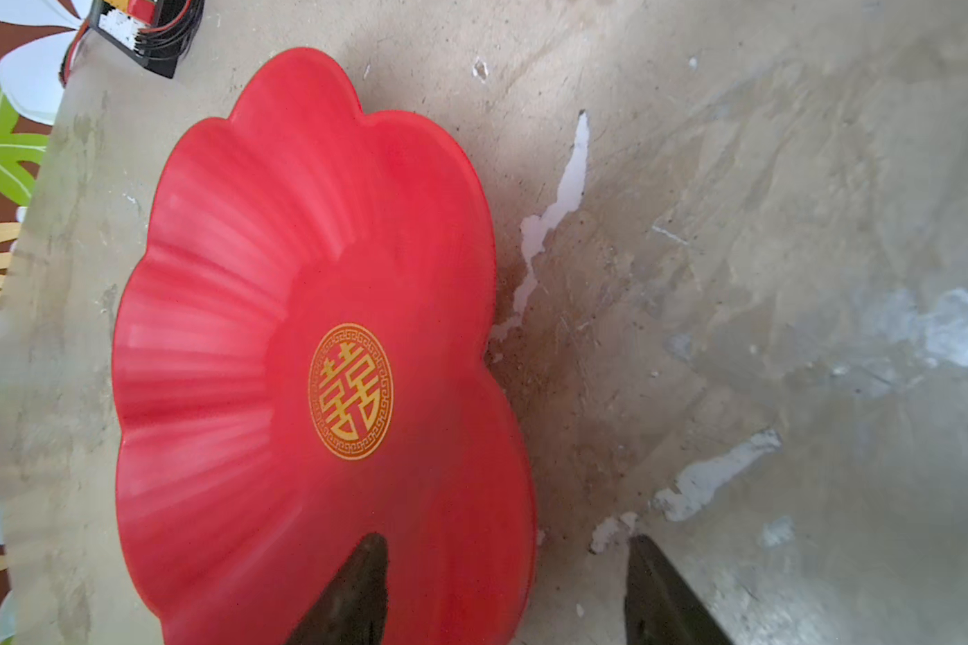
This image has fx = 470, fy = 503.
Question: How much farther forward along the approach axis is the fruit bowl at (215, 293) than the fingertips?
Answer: 6.5 in

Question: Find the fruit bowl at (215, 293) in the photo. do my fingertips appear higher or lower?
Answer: Lower

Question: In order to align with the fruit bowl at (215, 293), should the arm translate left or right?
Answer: Left

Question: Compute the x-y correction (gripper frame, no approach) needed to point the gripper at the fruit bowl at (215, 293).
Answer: Left by 5.9 in / down by 0.8 in

